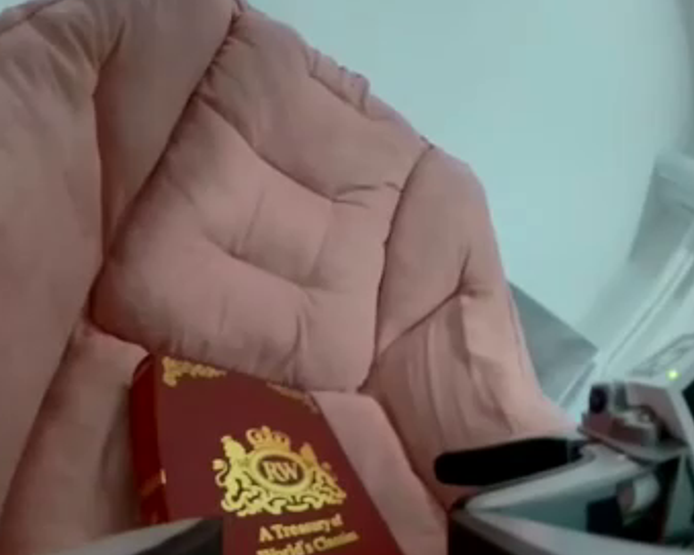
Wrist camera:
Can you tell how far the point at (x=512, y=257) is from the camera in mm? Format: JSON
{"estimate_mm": 1157}
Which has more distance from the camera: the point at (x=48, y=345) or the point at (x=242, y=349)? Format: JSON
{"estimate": "point at (x=242, y=349)"}
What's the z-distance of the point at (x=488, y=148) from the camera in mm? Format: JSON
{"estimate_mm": 888}
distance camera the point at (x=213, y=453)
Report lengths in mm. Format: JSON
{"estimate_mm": 153}
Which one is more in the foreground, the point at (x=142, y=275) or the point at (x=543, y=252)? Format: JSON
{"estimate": "point at (x=142, y=275)"}
